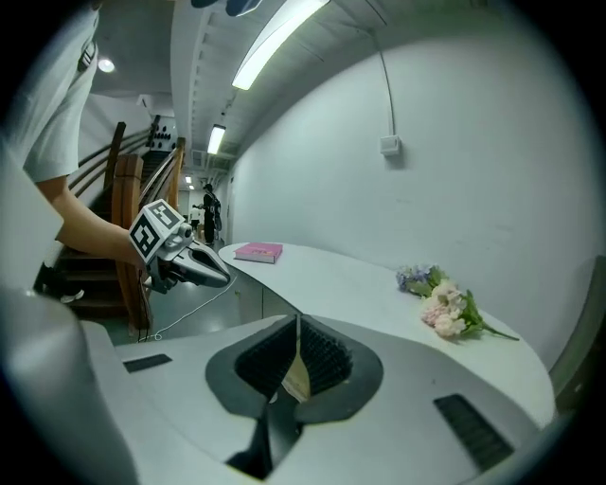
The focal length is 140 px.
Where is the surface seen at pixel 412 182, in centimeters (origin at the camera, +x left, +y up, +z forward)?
(-47.1, 25.8, 49.9)

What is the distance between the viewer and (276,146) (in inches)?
55.05

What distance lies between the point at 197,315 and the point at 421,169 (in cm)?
181.0

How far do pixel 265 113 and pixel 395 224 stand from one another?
2.424 m

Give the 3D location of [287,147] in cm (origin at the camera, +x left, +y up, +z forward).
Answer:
(14.9, 92.0, 122.9)

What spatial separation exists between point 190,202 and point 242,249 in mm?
5803

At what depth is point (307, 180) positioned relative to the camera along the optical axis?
102.5cm

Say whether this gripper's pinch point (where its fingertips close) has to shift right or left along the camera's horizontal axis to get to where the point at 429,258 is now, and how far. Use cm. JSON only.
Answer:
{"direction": "right", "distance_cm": 51.5}

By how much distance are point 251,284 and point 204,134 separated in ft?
10.993

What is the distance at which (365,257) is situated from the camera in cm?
69.8

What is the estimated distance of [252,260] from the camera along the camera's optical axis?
510 millimetres

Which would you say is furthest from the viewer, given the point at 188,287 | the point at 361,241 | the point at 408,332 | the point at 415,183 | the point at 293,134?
the point at 188,287

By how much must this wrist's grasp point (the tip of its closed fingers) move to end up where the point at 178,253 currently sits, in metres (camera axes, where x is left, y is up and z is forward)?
(0.218, 0.033, 0.103)

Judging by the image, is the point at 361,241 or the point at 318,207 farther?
the point at 318,207

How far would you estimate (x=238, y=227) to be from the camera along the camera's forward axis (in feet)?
8.358

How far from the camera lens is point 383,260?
623mm

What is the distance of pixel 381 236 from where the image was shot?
629 millimetres

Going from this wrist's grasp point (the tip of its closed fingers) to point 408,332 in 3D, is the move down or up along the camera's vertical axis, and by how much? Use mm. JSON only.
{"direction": "down", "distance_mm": 114}

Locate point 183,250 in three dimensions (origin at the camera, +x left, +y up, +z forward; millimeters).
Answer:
(226, -16, 224)

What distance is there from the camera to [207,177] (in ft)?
13.818

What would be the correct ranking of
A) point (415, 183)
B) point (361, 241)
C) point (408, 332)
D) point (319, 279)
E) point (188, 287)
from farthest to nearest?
1. point (188, 287)
2. point (361, 241)
3. point (415, 183)
4. point (319, 279)
5. point (408, 332)

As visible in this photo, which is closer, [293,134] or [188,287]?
[293,134]

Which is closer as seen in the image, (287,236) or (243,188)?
(287,236)

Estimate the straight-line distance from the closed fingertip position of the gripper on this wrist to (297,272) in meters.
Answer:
0.356

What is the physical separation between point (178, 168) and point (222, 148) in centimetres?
119.5

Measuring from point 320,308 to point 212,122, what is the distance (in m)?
3.164

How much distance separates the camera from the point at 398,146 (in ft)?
1.634
